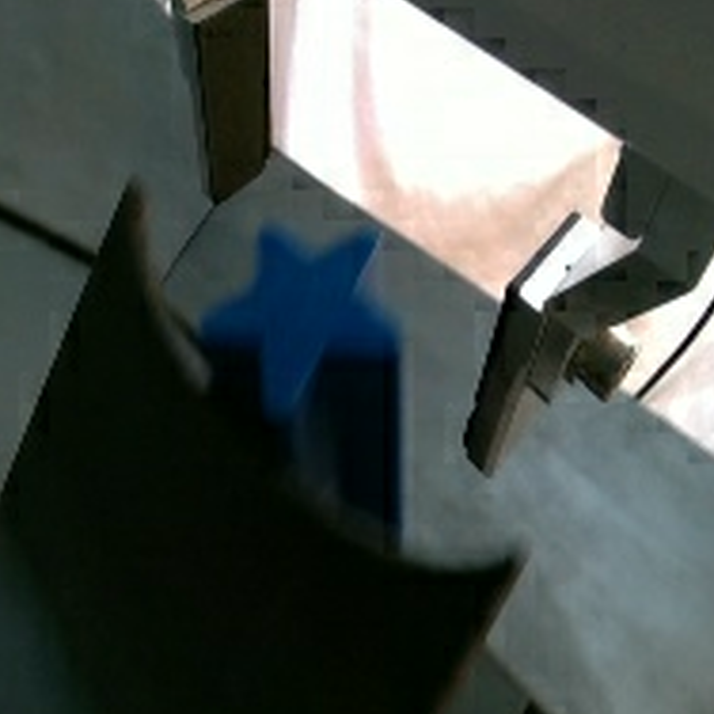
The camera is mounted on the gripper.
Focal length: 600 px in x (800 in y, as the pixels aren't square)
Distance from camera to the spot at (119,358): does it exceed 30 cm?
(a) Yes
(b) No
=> (b) No
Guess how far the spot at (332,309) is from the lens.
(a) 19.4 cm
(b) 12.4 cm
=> (b) 12.4 cm
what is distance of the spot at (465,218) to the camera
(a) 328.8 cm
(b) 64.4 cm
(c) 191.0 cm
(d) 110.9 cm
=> (b) 64.4 cm
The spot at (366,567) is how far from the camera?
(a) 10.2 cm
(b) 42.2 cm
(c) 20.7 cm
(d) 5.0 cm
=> (a) 10.2 cm
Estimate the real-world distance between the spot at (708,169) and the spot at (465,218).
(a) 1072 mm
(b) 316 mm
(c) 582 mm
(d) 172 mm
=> (c) 582 mm
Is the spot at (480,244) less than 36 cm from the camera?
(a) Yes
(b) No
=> (b) No
